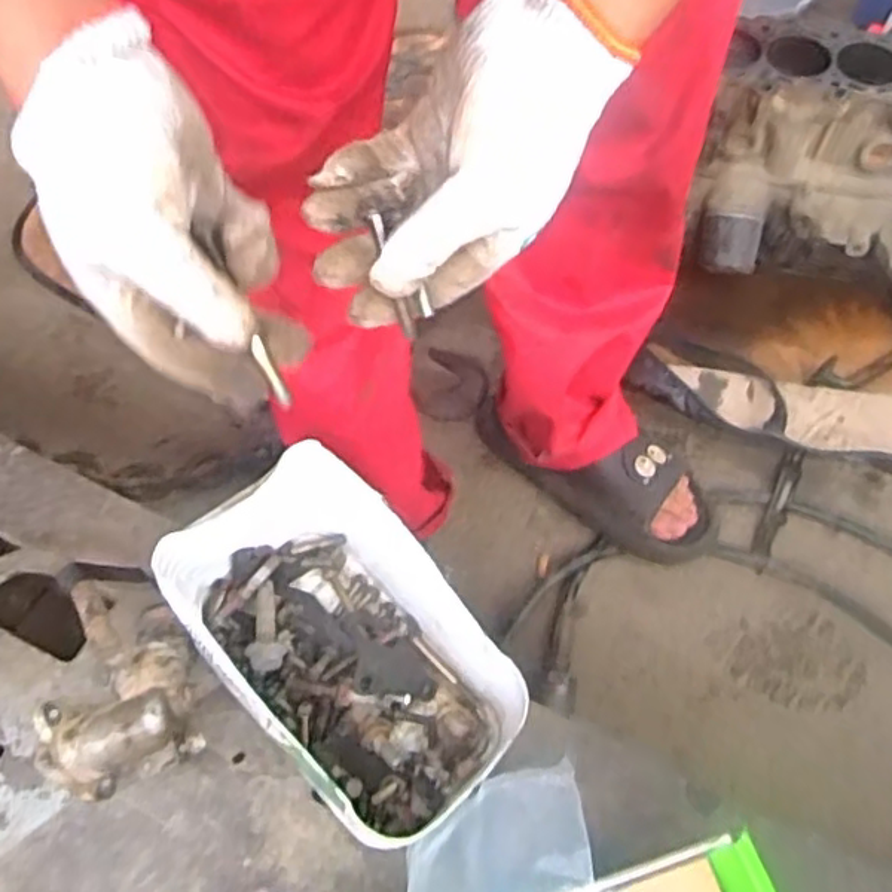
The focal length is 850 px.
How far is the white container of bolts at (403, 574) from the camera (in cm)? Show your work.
Edge pixels: (227, 499), (470, 792)
Actual span ≈ 22.2 cm
Span in the image = √((470 - 227)² + (792 - 499)²) = 381 px
Depth = focal length × actual span / span in the image = 850 × 22.2 / 381 = 49.5 cm
